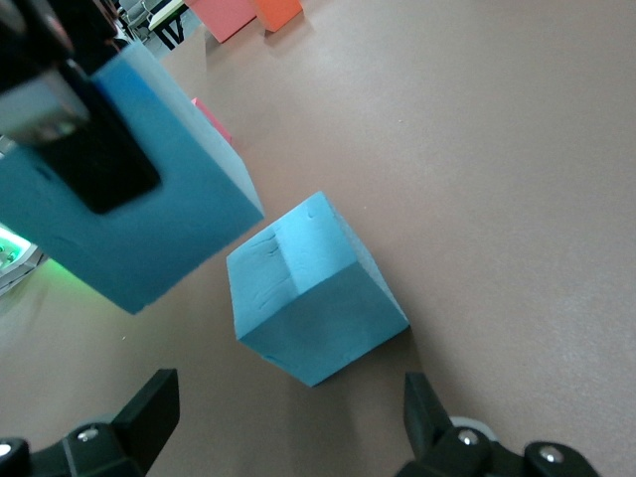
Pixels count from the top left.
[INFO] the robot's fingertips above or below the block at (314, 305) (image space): below
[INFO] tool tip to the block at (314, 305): 3.3 centimeters
